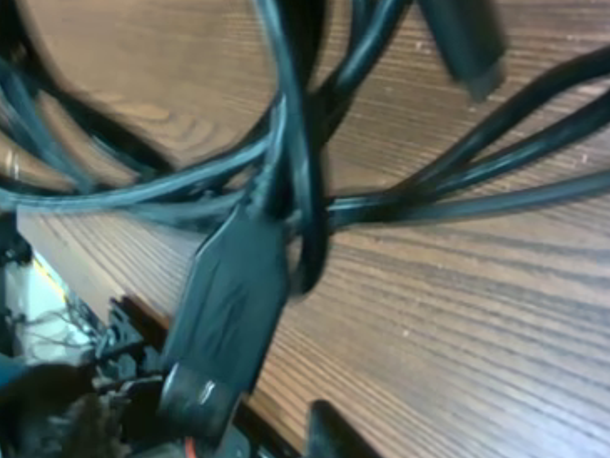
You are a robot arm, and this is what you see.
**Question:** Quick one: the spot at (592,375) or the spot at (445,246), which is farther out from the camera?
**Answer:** The spot at (445,246).

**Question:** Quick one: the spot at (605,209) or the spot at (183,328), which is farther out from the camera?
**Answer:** The spot at (605,209).

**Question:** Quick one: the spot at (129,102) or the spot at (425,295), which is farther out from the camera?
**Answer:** The spot at (129,102).

